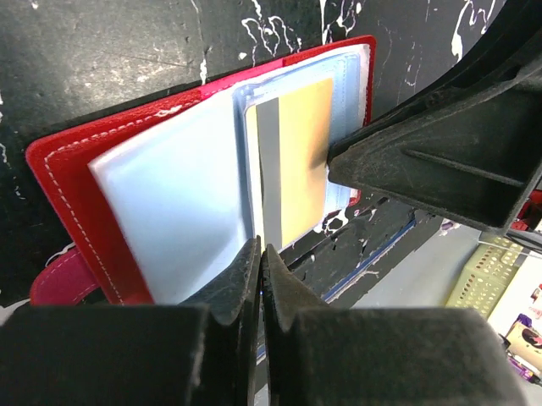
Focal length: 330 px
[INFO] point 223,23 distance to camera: 11.8 cm.
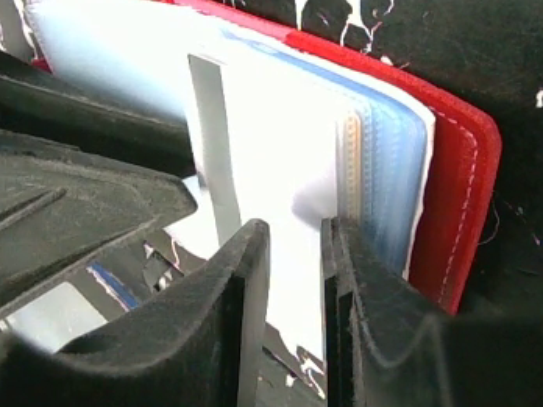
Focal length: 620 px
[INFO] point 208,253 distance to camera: 21.2 cm.
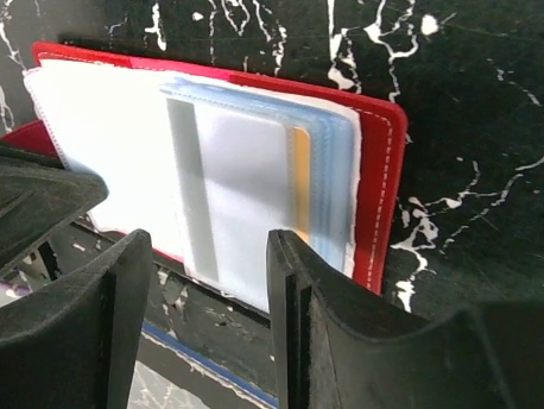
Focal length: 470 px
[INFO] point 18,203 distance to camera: 19.0 cm.
